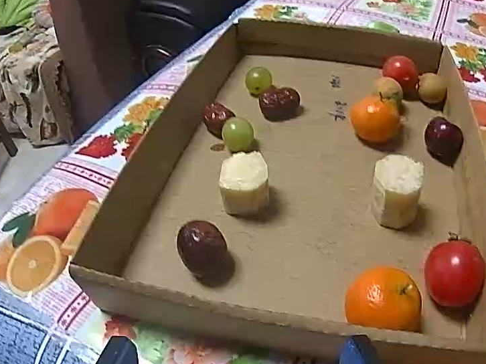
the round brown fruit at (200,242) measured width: 24 mm
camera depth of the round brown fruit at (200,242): 205 mm
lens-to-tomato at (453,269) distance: 178 mm
